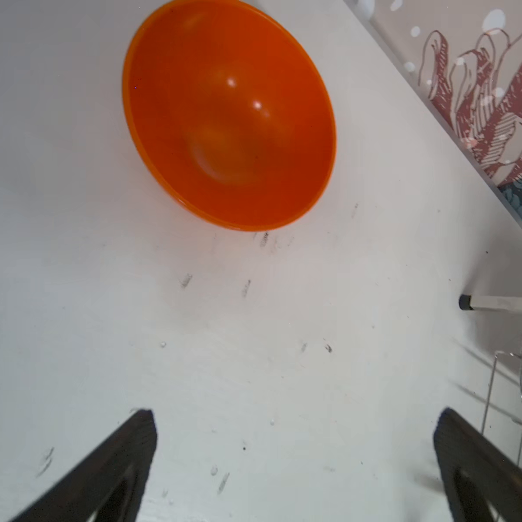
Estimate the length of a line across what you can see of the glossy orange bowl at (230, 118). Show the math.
True size ~ 11.3 cm
Edges: (125, 115), (334, 115)
Size in the image = 334 - 125 = 209 px
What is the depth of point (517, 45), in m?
0.277
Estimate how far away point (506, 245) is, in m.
0.379
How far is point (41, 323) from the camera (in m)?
0.151
